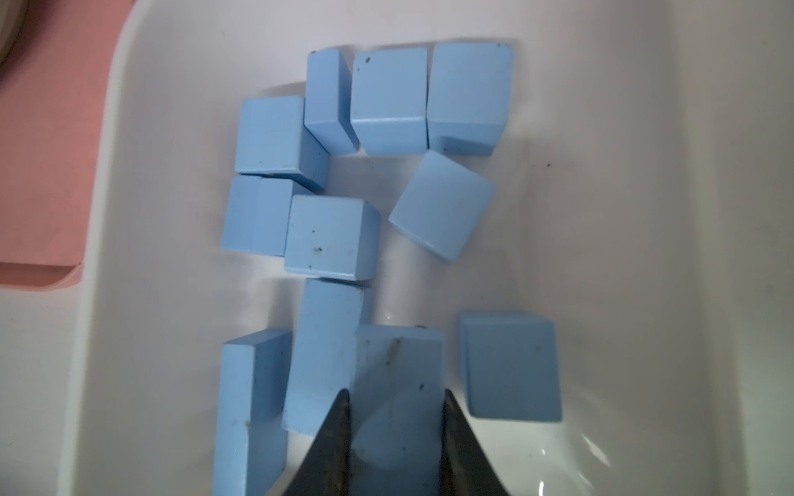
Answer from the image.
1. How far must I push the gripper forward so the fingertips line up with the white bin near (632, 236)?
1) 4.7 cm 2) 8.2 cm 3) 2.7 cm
1)
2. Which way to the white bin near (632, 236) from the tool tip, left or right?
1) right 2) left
1)
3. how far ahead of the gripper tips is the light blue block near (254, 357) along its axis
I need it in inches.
0.7 in
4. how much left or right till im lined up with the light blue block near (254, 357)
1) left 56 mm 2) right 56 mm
1)
